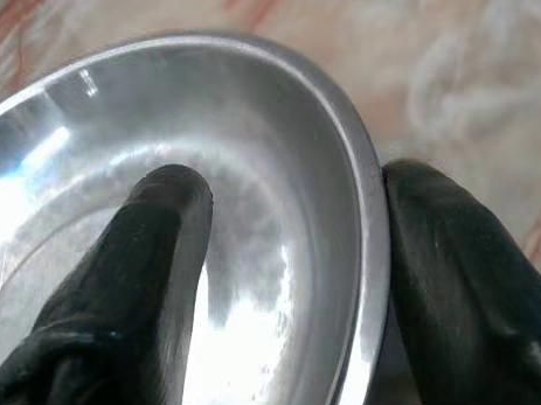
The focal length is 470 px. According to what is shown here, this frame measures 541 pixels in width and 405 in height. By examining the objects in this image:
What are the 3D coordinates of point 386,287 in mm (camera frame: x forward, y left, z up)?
(77, -19, -14)

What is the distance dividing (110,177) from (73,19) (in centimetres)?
22.8

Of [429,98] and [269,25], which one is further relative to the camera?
[269,25]

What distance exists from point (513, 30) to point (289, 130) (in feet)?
0.31

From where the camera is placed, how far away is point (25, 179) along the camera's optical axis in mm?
189

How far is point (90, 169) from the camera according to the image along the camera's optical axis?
0.19 m

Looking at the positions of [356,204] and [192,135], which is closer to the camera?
[356,204]

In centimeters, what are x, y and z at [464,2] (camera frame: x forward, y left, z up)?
(18.3, -7.5, 7.7)

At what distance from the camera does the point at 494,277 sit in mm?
59

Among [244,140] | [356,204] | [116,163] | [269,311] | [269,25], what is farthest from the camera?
[269,25]

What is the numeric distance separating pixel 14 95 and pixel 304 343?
154mm

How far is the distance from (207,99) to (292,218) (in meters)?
0.06

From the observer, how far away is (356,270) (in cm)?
8.5

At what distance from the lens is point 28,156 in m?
0.19

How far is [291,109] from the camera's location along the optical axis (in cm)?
13.1

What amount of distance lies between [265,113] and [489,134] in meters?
0.07

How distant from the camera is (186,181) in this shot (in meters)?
0.09

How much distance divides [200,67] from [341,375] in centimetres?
12.0

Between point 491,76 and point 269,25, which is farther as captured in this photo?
point 269,25

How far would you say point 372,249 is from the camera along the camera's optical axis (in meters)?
0.08

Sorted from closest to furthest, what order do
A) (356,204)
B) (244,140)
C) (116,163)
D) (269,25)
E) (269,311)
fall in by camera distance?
(356,204)
(269,311)
(244,140)
(116,163)
(269,25)

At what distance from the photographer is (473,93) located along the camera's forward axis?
6.09 inches

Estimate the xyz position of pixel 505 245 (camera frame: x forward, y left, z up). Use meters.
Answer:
(0.063, -0.032, -0.006)
